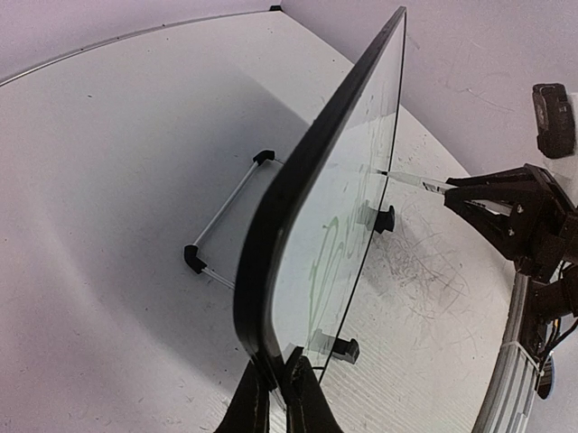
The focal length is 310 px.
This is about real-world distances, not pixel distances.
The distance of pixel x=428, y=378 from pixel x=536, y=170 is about 237 millimetres.
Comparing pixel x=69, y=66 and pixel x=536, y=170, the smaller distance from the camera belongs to pixel x=536, y=170.
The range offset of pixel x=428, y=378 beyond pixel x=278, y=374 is 206 millimetres.
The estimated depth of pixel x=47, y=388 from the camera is 154 millimetres.
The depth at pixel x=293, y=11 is 609 millimetres.
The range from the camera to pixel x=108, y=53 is 340 millimetres.
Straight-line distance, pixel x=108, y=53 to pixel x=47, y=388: 399 millimetres.
